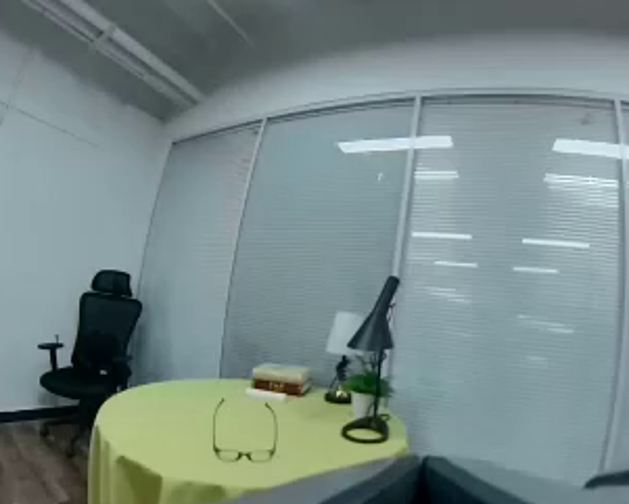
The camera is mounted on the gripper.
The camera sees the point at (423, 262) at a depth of 1.47 metres.
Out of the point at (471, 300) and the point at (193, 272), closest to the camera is the point at (471, 300).
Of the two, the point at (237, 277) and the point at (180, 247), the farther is the point at (180, 247).
